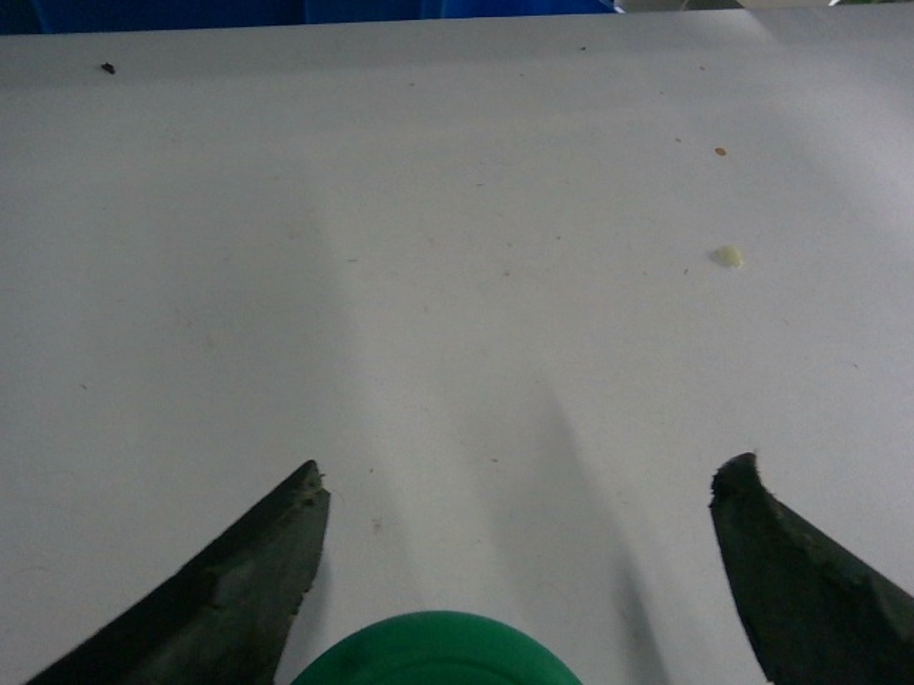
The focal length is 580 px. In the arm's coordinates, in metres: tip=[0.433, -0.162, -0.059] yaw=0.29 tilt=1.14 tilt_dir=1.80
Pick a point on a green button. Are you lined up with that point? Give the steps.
Green button: at (436, 650)
Going straight down, the gripper lands at: (480, 548)
Offset right in the picture: about -0.014 m
Offset up in the picture: about -0.028 m
Picture right, in the arm's axes = (cos(yaw), sin(yaw)) = (cos(0.29), sin(0.29)) = (0.958, 0.286)
Picture up, in the arm's axes = (-sin(yaw), cos(yaw)) = (-0.286, 0.958)
Move = offset right * picture right + offset up * picture up = -0.014 * (0.958, 0.286) + (-0.028) * (-0.286, 0.958) = (-0.005, -0.031) m
Goal = tip + move = (0.433, -0.162) + (-0.005, -0.031) = (0.428, -0.193) m
Distance to move = sqrt((-0.005)^2 + (-0.031)^2) = 0.031 m
Lined up (within 0.02 m)? 0.031 >= 0.02, so no
